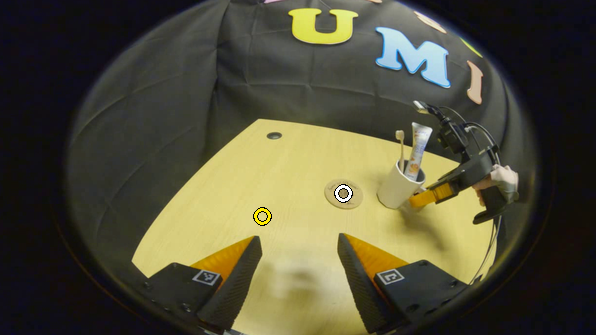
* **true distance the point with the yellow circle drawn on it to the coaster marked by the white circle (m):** 0.178
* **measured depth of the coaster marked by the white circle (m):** 0.320
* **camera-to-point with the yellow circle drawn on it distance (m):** 0.273
